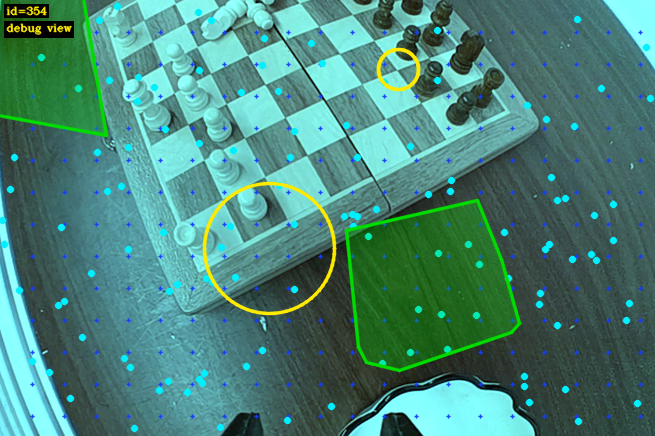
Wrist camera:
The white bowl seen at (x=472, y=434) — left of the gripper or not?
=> No.
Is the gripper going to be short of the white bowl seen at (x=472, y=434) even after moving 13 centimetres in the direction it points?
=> No.
